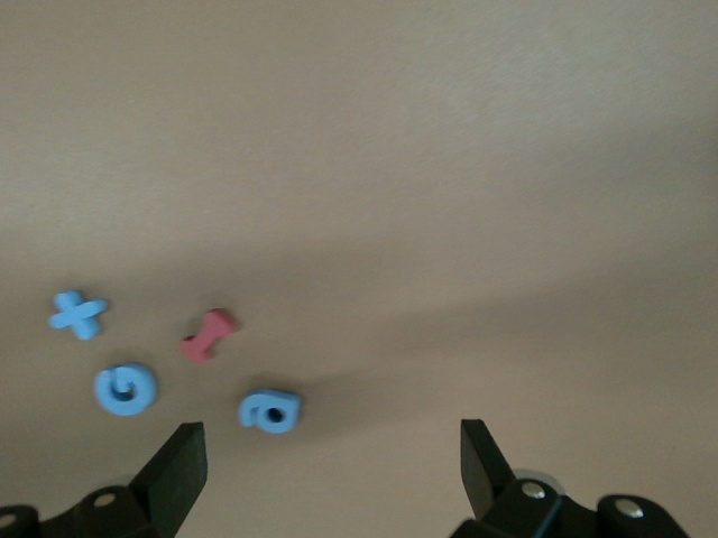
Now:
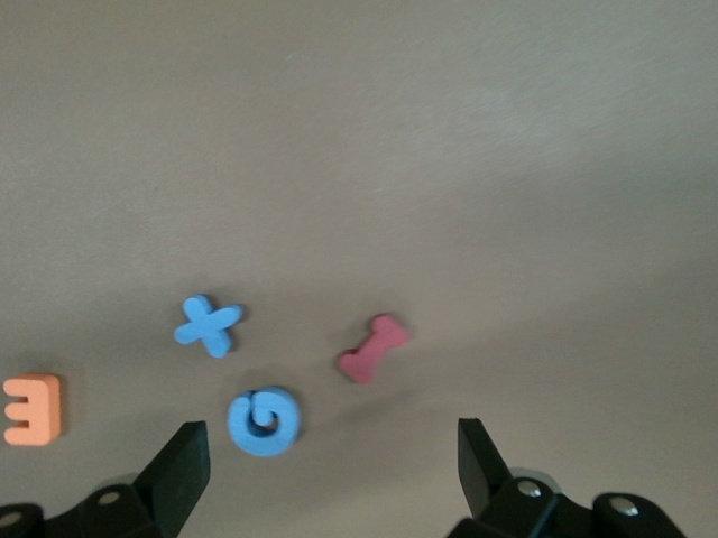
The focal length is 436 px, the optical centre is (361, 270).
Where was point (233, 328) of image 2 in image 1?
[99, 316]
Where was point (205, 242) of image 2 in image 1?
[71, 249]
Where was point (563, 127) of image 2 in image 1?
[357, 159]
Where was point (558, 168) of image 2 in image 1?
[354, 194]
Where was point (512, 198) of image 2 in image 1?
[316, 218]
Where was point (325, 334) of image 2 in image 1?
[171, 323]
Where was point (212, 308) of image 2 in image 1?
[80, 301]
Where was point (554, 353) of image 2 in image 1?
[355, 342]
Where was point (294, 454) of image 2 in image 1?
[152, 414]
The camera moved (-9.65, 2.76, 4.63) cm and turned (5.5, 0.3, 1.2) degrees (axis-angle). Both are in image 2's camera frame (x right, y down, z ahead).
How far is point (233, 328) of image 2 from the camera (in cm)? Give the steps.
Match in image 1: (99, 316)
Lens distortion: small
Corrected for the turn = (99, 316) rotated by (-5.5, -0.3, -1.2) degrees = (93, 365)
Shift in x = 93 − 233 = -140 px
Pixels from centre = 93 − 361 = -268 px
Depth = (focal length × move right − pixels from centre × move ahead) / shift = (436 × (-9.65) − (-268) × 4.63) / (-140) = (-4207.4 − (-1240.84)) / (-140) = -2966.56 / (-140) = 21.2 cm
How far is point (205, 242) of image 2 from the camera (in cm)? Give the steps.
Match in image 1: (71, 249)
Lens distortion: small
Corrected for the turn = (71, 249) rotated by (-5.5, -0.3, -1.2) degrees = (68, 297)
Shift in x = 68 − 205 = -137 px
Pixels from centre = 68 − 361 = -293 px
Depth = (focal length × move right − pixels from centre × move ahead) / shift = (436 × (-9.65) − (-293) × 4.63) / (-137) = (-4207.4 − (-1356.59)) / (-137) = -2850.81 / (-137) = 20.8 cm
